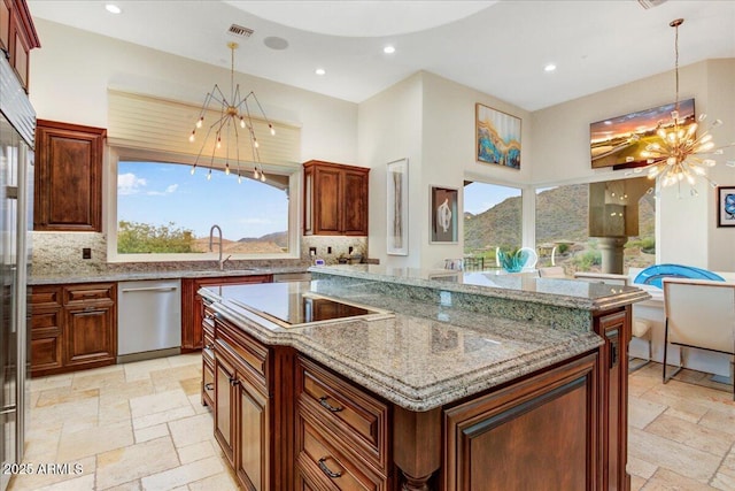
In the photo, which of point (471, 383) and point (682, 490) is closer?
point (471, 383)

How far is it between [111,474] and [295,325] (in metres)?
1.61

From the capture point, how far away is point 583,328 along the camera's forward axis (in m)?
1.40

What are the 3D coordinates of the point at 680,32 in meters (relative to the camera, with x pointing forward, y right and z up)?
(4.07, 3.46, 2.35)

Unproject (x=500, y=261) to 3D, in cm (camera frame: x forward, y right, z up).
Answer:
(500, 180, -22)

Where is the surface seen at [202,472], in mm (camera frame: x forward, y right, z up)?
(2102, -940, -1290)

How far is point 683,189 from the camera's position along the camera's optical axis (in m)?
4.83

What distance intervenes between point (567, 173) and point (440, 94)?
2623 millimetres

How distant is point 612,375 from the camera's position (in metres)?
1.54

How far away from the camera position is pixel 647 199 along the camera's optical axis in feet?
17.4

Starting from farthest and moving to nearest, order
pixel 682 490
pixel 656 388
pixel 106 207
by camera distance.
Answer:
1. pixel 106 207
2. pixel 656 388
3. pixel 682 490

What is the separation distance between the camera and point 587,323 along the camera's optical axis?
139 cm

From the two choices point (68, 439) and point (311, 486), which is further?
point (68, 439)

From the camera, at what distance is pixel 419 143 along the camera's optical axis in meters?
4.86

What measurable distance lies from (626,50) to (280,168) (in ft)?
15.2

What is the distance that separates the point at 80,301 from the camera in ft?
11.8

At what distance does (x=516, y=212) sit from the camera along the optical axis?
6.56 meters

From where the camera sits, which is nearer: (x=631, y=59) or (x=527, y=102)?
(x=631, y=59)

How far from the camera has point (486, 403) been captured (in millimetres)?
1040

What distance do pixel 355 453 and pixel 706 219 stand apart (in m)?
5.62

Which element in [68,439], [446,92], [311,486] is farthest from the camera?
[446,92]

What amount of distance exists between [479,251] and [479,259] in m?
0.13

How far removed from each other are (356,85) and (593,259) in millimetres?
4534
